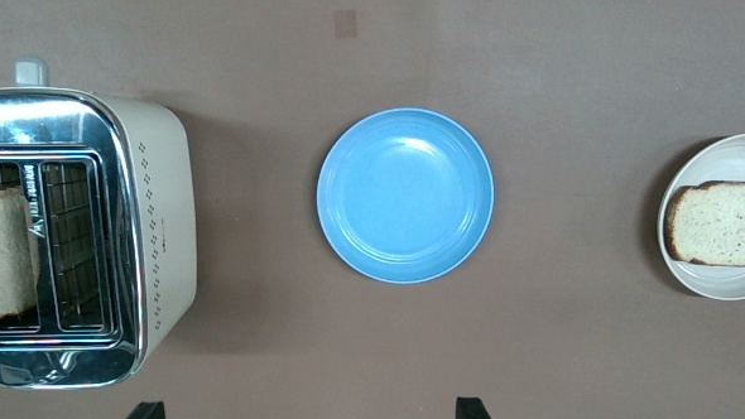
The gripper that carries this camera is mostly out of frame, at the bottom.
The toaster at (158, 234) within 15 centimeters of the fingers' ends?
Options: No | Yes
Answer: No
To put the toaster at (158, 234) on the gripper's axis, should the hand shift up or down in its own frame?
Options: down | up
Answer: up
